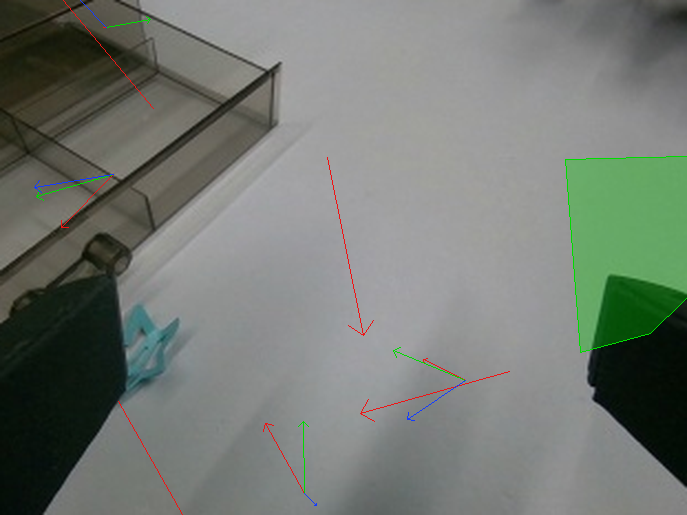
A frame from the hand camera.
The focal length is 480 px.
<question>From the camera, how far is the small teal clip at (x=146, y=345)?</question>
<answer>142 millimetres.</answer>
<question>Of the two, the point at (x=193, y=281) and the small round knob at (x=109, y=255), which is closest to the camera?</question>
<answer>The small round knob at (x=109, y=255).</answer>
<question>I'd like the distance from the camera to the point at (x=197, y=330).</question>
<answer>149 millimetres.</answer>
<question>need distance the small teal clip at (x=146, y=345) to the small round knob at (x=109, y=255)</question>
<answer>29 millimetres.</answer>
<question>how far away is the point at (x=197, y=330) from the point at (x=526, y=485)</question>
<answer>106 millimetres.</answer>
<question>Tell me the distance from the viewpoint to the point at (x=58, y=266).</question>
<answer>132 millimetres.</answer>
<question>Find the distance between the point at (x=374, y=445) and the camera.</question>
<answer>136 millimetres.</answer>
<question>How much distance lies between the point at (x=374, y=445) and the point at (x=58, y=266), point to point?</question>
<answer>103 millimetres.</answer>
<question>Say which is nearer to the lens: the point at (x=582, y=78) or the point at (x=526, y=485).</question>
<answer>The point at (x=526, y=485).</answer>
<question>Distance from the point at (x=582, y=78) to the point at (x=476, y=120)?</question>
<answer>84 millimetres.</answer>
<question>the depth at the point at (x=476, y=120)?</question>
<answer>235 millimetres.</answer>
